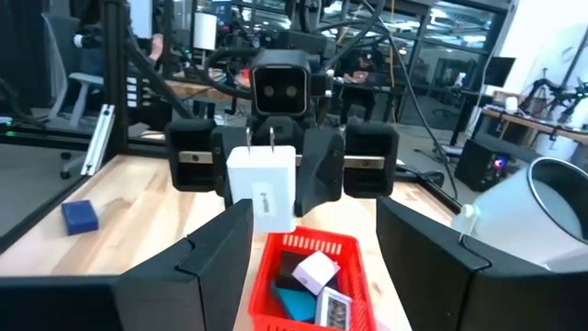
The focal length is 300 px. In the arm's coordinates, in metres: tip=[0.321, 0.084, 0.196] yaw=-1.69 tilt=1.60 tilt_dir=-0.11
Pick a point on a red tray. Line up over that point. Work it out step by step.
Red tray: pixel (354, 283)
Spot straight below the gripper: below the picture
Gap right in the picture ~ 0.078 m
Gap up in the picture ~ 0.173 m
Picture right, in the arm's axes = (cos(yaw), sin(yaw)) = (cos(-1.69), sin(-1.69)) = (-0.119, -0.993)
Picture up, in the arm's axes = (-sin(yaw), cos(yaw)) = (0.993, -0.119)
Move = gap right * picture right + gap up * picture up = 0.078 * (-0.119, -0.993) + 0.173 * (0.993, -0.119) = (0.163, -0.098) m
New position = tip + move = (0.321, 0.084) + (0.163, -0.098) = (0.484, -0.014) m
Length of the move = sqrt(0.163**2 + (-0.098)**2) = 0.190 m
Lined up already (within 0.02 m)? 0.190 >= 0.02, so no
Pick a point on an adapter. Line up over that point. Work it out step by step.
Adapter: pixel (264, 188)
Spot straight below the gripper: below the picture
Gap right in the picture ~ -0.024 m
Gap up in the picture ~ 0.052 m
Picture right, in the arm's axes = (cos(yaw), sin(yaw)) = (cos(-1.69), sin(-1.69)) = (-0.119, -0.993)
Picture up, in the arm's axes = (-sin(yaw), cos(yaw)) = (0.993, -0.119)
Move = gap right * picture right + gap up * picture up = -0.024 * (-0.119, -0.993) + 0.052 * (0.993, -0.119) = (0.054, 0.018) m
New position = tip + move = (0.321, 0.084) + (0.054, 0.018) = (0.375, 0.102) m
Length of the move = sqrt(0.054**2 + 0.018**2) = 0.057 m
Lined up already (within 0.02 m)? 0.057 >= 0.02, so no
